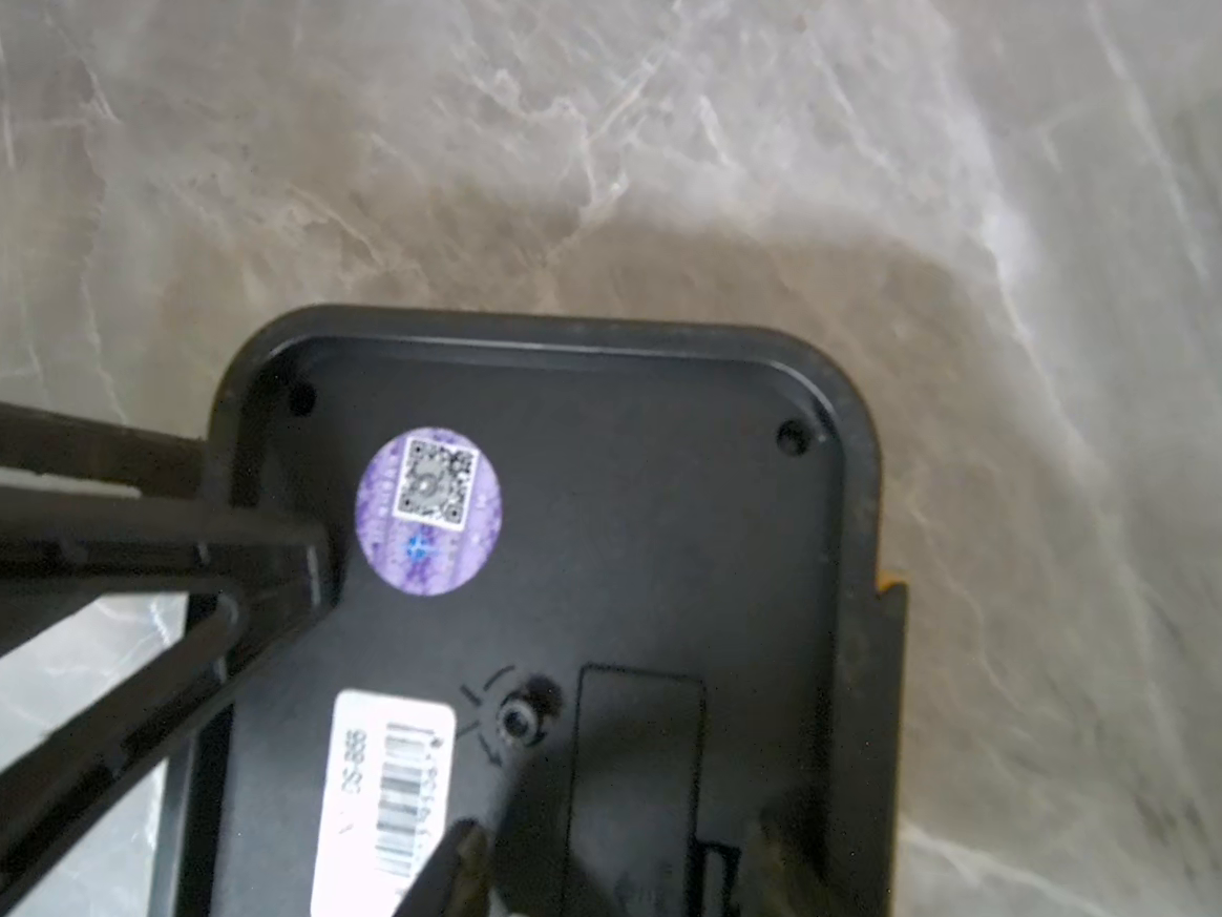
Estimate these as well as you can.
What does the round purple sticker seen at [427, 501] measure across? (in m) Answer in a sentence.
The true width of the round purple sticker seen at [427, 501] is 0.023 metres.
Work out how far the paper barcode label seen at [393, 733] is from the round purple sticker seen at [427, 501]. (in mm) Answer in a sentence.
The direct distance between the paper barcode label seen at [393, 733] and the round purple sticker seen at [427, 501] works out to 32 millimetres.
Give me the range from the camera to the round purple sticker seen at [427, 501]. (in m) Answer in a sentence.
The round purple sticker seen at [427, 501] is at a depth of 0.106 metres.
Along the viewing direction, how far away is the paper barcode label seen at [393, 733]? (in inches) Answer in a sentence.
The distance from the camera to the paper barcode label seen at [393, 733] is 4.1 inches.
